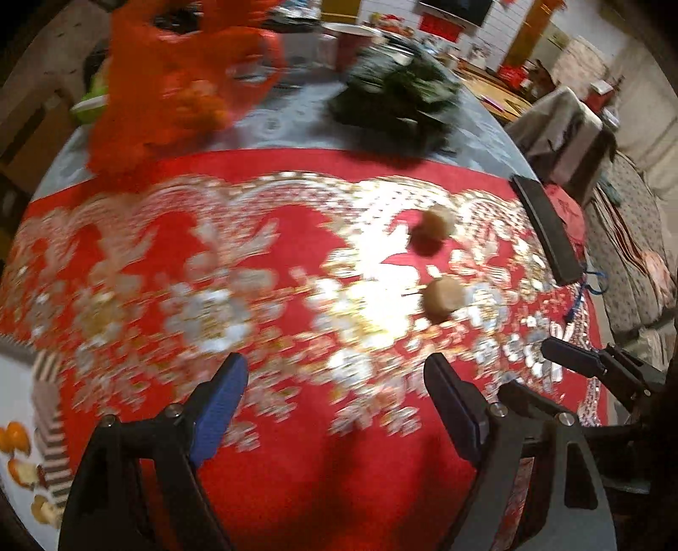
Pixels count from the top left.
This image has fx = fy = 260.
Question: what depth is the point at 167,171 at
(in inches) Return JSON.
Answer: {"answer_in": 7.9}

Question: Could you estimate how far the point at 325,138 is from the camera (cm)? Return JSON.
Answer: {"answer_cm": 25.0}

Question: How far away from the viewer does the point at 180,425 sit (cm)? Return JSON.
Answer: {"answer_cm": 6.5}

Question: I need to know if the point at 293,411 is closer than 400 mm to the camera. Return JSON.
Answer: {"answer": true}

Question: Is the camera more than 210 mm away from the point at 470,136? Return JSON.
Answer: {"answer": true}

